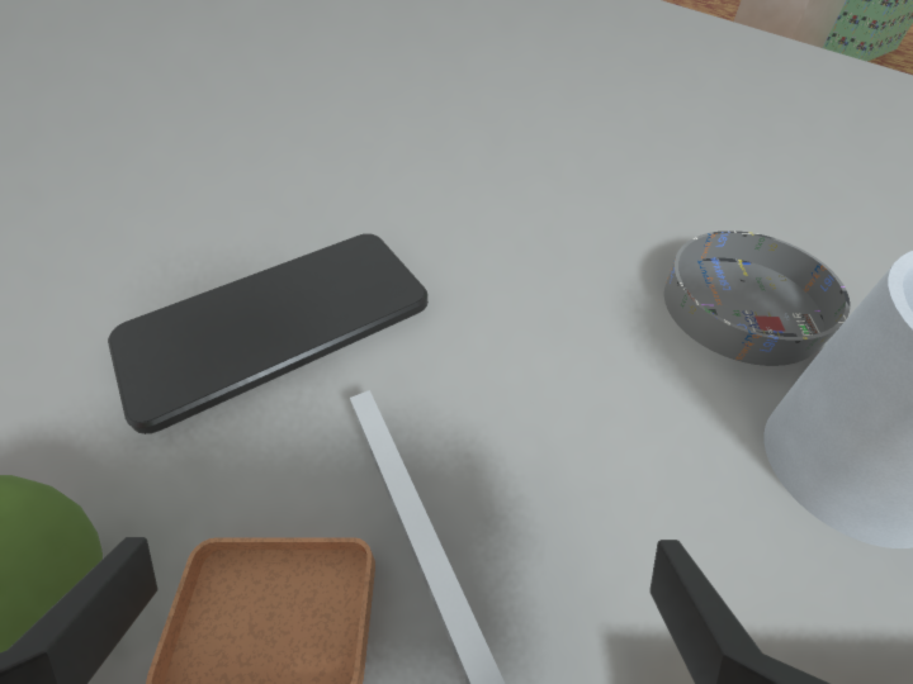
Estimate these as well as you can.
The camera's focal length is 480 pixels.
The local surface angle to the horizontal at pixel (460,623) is 0 deg.
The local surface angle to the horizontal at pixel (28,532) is 61 deg.
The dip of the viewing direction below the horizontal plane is 49 deg.
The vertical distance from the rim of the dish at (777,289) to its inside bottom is 0.017m.
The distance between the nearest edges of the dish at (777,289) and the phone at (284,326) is 0.126m.
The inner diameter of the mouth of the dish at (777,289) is 0.077m.
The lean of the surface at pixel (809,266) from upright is 2 deg.
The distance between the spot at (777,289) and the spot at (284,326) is 0.261m.
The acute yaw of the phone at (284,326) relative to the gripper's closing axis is 33 deg.
